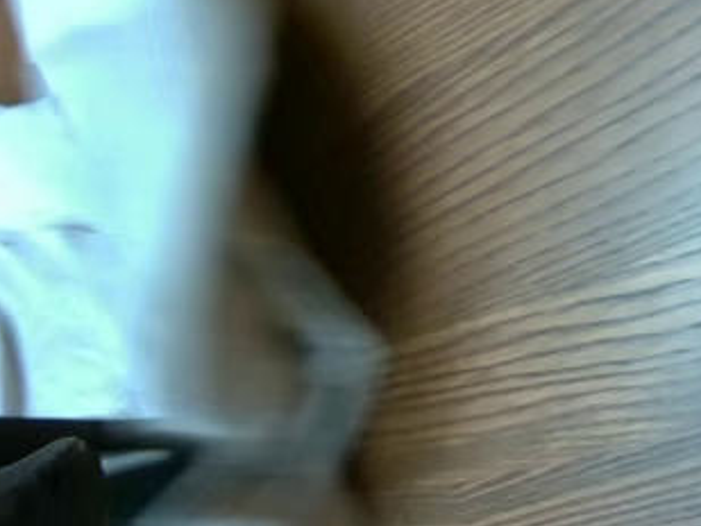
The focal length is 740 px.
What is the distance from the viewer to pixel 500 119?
0.336m

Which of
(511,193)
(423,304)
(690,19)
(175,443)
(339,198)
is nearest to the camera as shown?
(175,443)

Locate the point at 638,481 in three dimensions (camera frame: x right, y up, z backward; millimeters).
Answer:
(123, -93, -307)

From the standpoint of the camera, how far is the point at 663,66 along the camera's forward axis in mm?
288

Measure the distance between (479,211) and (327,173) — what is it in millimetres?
96

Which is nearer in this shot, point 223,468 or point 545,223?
point 223,468

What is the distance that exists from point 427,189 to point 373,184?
3.4 centimetres

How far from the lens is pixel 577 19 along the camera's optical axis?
12.18 inches

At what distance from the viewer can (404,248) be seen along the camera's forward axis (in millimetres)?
374

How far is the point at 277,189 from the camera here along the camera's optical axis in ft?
1.396

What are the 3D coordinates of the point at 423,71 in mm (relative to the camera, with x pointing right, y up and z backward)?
(37, 96, -361)

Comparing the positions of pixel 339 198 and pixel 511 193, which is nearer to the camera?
pixel 511 193

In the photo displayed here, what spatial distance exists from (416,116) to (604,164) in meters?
0.101

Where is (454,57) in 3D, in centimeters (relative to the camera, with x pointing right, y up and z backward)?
(5.1, 10.0, -34.9)

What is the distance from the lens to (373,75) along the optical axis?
14.96 inches

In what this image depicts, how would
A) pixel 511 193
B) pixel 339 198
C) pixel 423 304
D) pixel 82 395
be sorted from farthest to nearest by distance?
pixel 339 198 > pixel 423 304 > pixel 511 193 > pixel 82 395

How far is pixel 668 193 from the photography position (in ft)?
0.954

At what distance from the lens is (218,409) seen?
27.9 centimetres

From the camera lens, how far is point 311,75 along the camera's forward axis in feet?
1.331

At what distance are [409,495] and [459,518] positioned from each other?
30mm

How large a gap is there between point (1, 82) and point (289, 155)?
1.030 ft

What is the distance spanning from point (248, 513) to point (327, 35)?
0.245 meters

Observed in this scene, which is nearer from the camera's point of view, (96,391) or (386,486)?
(96,391)
